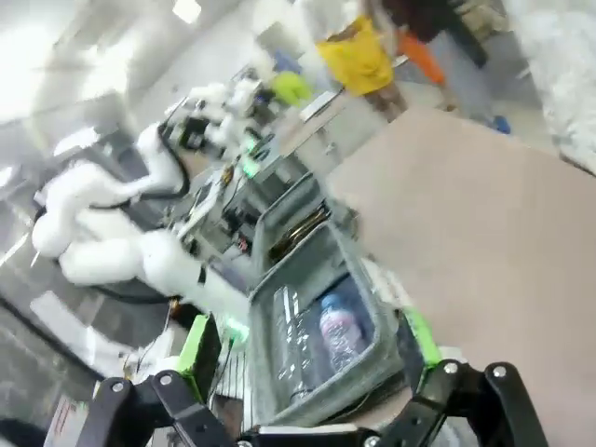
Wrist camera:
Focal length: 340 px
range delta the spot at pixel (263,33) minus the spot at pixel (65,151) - 176.3cm
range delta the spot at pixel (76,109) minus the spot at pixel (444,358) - 275.0cm
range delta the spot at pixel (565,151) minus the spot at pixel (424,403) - 40.4cm
